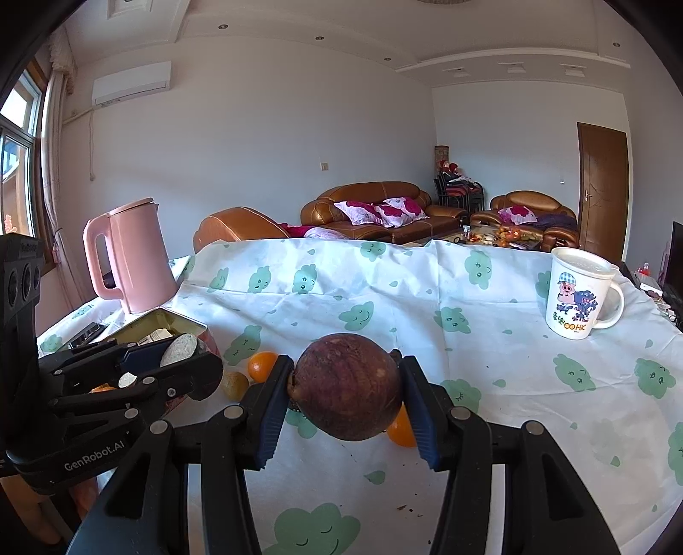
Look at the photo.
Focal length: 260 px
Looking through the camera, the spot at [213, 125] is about 1.902 m away.
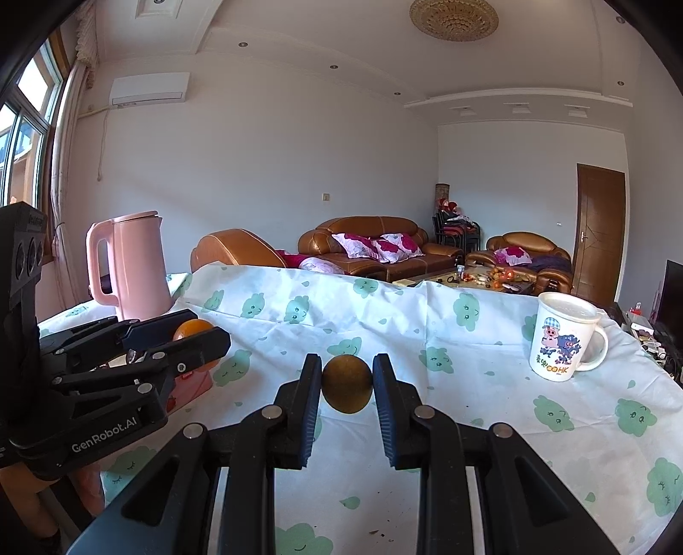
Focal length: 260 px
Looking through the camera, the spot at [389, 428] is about 0.073 m away.
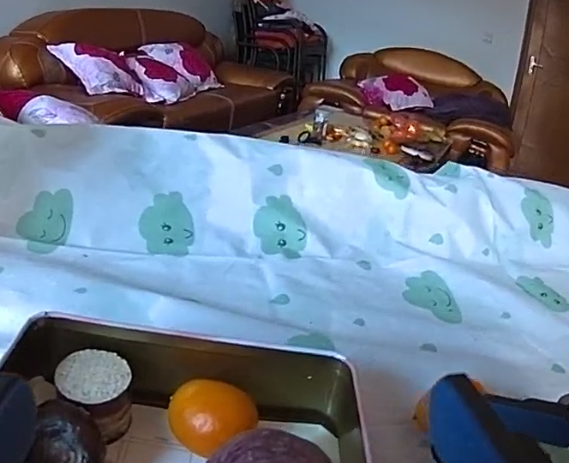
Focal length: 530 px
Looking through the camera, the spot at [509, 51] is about 3.906 m away.
